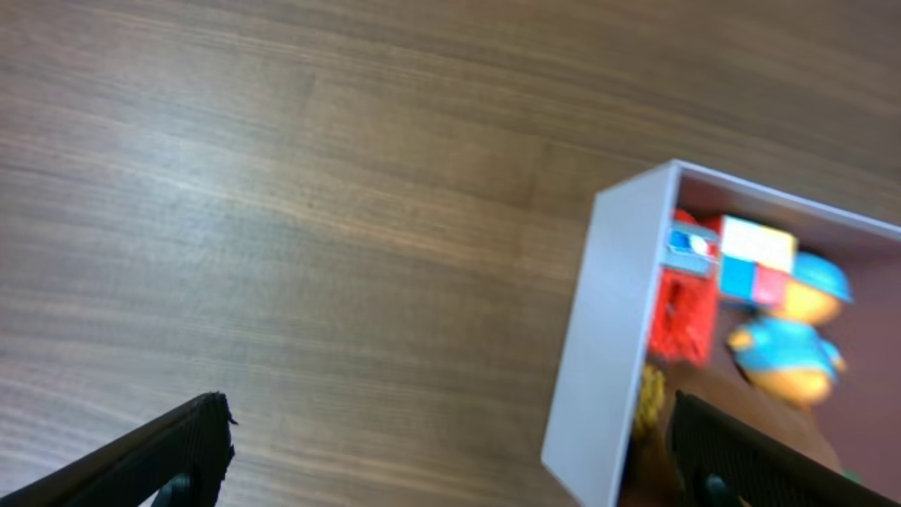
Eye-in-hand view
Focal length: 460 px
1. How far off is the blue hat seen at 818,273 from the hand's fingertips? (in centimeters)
31.6
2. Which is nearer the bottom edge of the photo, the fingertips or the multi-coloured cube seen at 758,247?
The fingertips.
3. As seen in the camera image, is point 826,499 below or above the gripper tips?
Below.
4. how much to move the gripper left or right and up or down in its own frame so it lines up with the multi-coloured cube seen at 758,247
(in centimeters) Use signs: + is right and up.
[+19.3, -4.9]
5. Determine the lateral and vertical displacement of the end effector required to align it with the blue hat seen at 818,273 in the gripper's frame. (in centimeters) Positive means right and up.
[+24.1, -7.0]
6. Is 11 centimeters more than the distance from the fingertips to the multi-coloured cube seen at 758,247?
Nope.
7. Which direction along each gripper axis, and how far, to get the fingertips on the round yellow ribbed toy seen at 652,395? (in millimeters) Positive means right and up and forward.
[+130, -137, +153]
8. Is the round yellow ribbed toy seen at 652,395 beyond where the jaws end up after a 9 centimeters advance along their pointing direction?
Yep.
